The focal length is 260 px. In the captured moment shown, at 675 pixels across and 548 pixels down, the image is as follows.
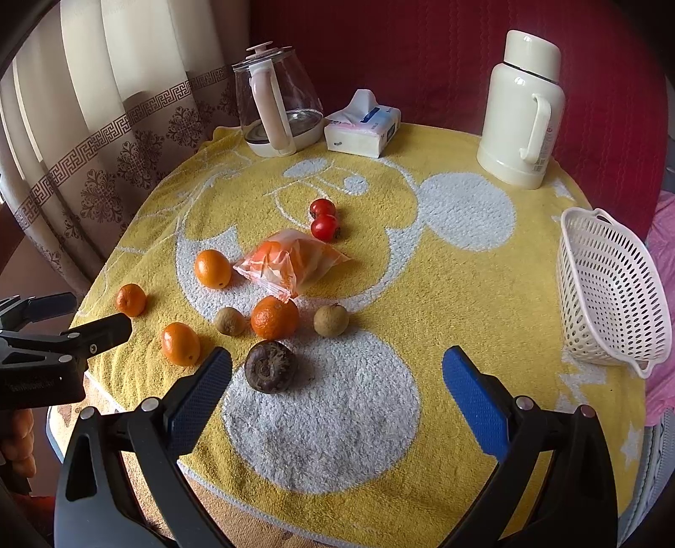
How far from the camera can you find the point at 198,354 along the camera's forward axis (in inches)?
7.87

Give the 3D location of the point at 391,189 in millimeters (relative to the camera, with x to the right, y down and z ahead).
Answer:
(68, -108, 313)

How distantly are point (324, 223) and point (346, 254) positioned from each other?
3.8 centimetres

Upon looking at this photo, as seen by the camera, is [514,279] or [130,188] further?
[130,188]

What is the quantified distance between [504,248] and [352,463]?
0.258 m

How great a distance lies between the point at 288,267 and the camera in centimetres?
20.4

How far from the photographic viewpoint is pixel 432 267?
0.243 metres

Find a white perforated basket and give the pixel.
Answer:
(608, 290)

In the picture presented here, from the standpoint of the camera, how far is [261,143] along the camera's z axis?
1.283 ft

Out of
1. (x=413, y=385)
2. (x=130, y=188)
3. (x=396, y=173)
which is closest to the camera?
(x=413, y=385)

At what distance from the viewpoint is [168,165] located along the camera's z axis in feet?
2.086

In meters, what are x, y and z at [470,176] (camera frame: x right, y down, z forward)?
(0.197, -0.144, 0.328)

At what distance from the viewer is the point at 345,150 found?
0.384 metres

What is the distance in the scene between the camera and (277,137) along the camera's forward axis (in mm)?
335

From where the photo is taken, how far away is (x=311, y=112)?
1.340 feet

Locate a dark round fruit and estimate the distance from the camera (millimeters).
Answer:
(270, 366), 179 millimeters

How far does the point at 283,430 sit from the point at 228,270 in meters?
0.159

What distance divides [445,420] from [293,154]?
42.9cm

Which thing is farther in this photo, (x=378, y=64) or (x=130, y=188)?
(x=378, y=64)
